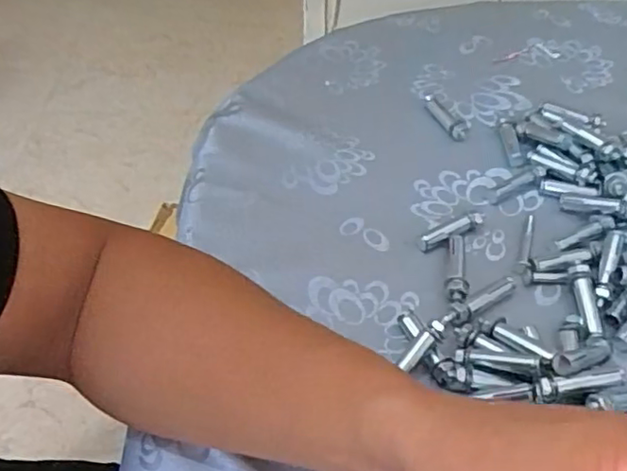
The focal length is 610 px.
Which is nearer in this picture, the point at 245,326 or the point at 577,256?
the point at 245,326

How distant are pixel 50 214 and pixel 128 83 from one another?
1.604 metres

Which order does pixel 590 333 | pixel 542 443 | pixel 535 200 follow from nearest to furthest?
pixel 542 443
pixel 590 333
pixel 535 200

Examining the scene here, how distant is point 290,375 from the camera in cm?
28.3

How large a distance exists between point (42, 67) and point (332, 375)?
195.4 cm

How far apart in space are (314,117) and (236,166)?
0.087m

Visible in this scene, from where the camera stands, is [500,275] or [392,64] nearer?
[500,275]

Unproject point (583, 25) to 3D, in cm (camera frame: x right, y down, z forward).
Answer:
(27.7, -21.6, 61.8)

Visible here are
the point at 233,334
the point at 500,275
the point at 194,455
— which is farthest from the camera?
the point at 500,275

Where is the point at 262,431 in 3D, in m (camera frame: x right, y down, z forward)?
(-0.025, 0.094, 0.292)

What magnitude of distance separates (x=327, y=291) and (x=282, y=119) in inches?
7.35

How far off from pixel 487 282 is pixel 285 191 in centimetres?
16.8

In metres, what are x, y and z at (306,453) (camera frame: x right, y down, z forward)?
(-0.003, 0.102, 0.284)

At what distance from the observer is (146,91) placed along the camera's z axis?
1.785 meters

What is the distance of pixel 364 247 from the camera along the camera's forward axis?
1.429 ft

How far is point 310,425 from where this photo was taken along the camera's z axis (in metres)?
0.278

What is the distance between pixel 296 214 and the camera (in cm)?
45.9

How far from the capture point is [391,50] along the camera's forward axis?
1.949 ft

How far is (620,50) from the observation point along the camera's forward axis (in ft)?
1.943

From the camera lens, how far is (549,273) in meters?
0.410

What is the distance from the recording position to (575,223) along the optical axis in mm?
440

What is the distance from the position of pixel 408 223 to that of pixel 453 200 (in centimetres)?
4.6

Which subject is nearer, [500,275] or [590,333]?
[590,333]
